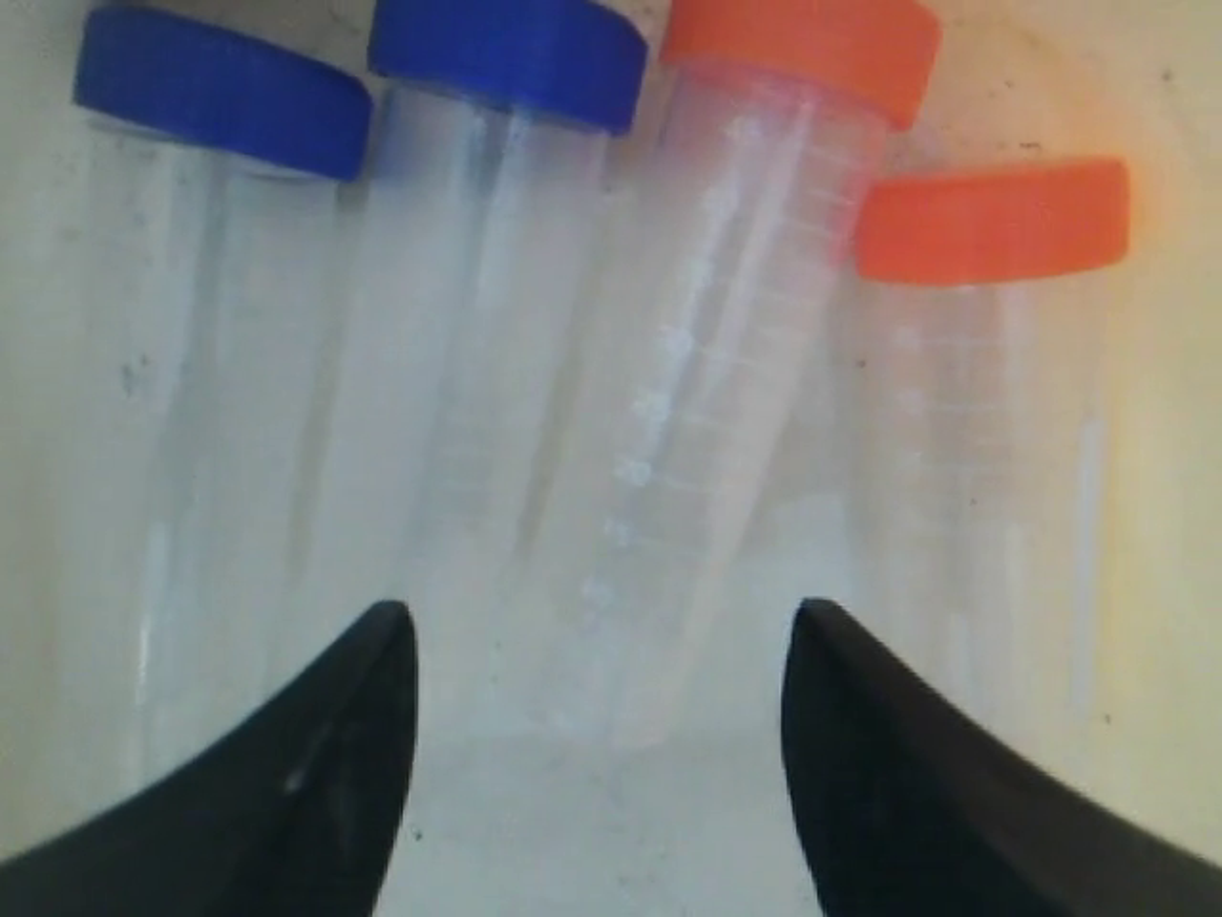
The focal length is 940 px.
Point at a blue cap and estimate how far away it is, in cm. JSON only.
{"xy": [201, 85], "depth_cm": 11.0}
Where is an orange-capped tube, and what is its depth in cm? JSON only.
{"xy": [978, 323], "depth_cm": 13.8}
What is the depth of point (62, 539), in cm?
14.4
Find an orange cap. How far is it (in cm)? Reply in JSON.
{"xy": [1033, 220], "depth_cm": 11.8}
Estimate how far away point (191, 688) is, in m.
0.15
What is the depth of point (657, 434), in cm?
14.7
